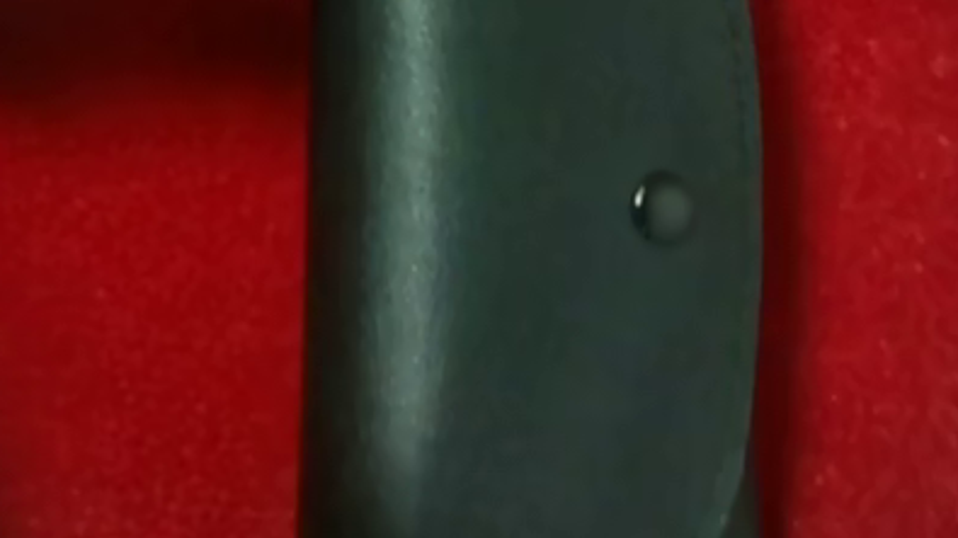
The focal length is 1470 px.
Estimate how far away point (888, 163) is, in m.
0.25
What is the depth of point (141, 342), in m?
0.23
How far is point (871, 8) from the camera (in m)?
0.25
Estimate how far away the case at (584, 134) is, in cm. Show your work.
Physical size ~ 6.5 cm
Opposite edges: (314, 134), (760, 134)
Size in the image = 760 - 314 = 446 px
Depth = focal length * physical size / size in the image = 1470 * 6.5 / 446 = 21.4 cm
